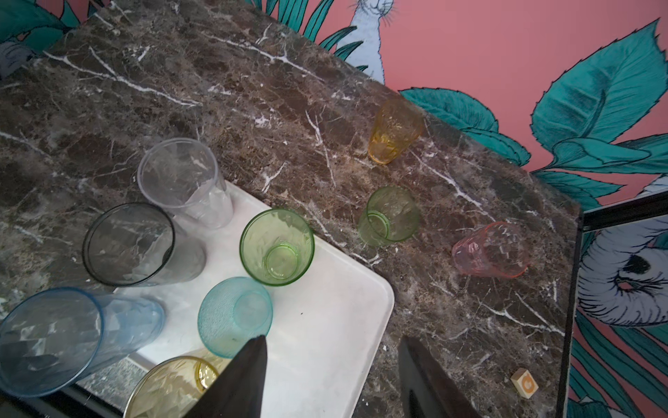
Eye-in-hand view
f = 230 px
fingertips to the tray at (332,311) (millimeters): 307
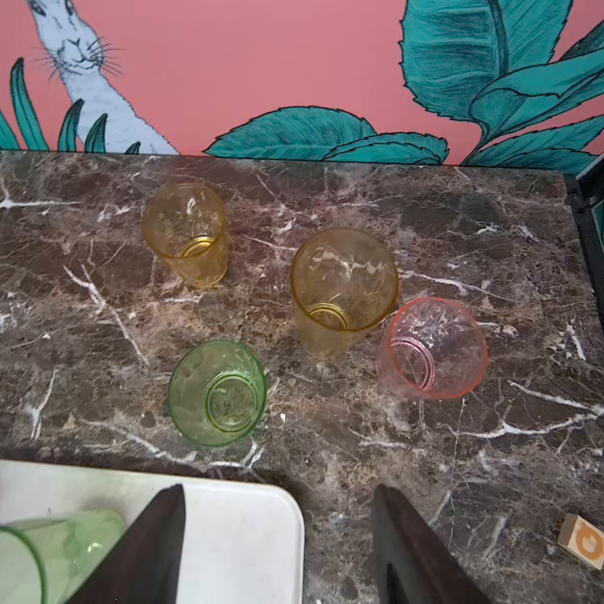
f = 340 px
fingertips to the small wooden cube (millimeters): 381
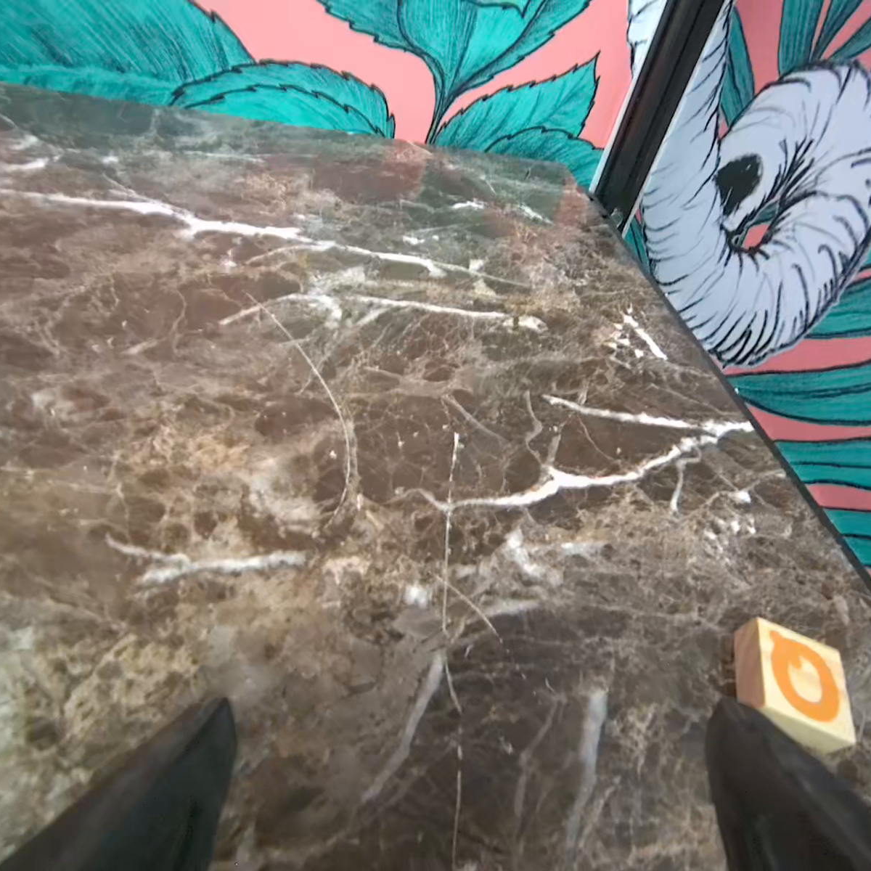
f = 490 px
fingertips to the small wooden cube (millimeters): 126
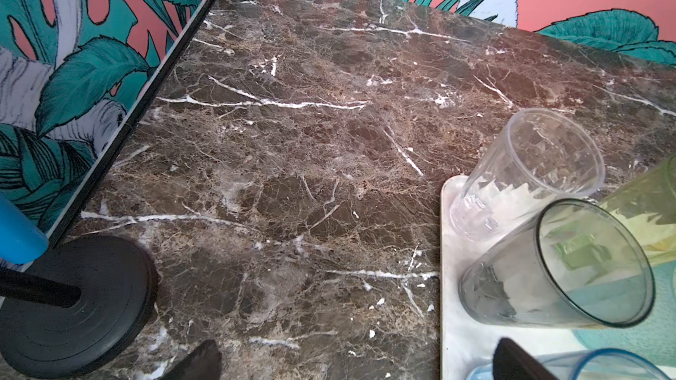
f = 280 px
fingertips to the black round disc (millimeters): 287
